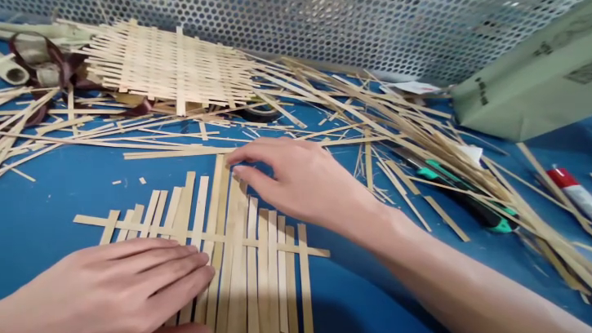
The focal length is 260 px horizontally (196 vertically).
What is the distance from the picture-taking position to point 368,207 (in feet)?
0.740

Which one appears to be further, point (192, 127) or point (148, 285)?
point (192, 127)

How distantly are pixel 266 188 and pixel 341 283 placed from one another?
147mm

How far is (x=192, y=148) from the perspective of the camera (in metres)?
0.303

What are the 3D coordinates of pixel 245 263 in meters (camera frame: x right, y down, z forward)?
(-0.044, 0.123, 0.235)

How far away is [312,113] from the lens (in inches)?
17.40

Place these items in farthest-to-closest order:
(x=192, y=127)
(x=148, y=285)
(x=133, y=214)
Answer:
(x=192, y=127), (x=133, y=214), (x=148, y=285)

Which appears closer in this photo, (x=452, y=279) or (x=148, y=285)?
(x=148, y=285)

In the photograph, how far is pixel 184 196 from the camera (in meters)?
0.253

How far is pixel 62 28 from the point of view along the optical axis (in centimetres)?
31.5

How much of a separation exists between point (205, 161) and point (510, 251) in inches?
15.09

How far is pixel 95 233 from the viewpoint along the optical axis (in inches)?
7.34

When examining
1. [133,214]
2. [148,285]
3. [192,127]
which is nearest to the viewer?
[148,285]

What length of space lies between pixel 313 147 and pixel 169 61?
254mm

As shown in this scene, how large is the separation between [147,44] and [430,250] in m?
0.426

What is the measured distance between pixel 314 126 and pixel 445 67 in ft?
0.959

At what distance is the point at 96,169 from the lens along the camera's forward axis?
23.2 cm

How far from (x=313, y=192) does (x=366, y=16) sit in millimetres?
401

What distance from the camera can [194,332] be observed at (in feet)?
0.480

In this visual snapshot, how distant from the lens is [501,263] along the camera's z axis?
37.5 centimetres

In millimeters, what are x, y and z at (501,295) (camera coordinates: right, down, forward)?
(135, 122, 228)

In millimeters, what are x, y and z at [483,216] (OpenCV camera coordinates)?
(212, 87, 407)
